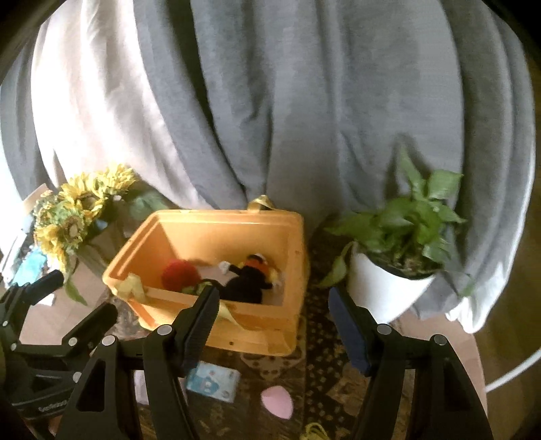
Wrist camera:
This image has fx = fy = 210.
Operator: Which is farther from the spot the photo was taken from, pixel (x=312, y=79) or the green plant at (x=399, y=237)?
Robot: the green plant at (x=399, y=237)
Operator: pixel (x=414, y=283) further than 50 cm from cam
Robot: nope
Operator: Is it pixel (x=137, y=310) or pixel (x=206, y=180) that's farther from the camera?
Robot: pixel (x=206, y=180)
